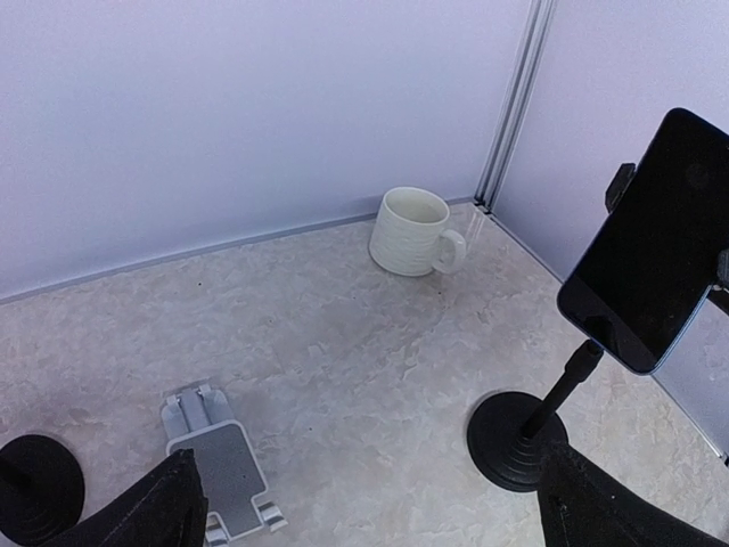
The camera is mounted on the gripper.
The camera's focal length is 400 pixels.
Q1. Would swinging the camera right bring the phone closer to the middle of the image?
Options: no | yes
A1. yes

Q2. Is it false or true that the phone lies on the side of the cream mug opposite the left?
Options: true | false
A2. true

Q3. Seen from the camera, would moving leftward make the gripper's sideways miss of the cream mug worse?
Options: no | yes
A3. yes

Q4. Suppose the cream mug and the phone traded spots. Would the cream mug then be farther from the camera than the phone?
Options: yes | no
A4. no

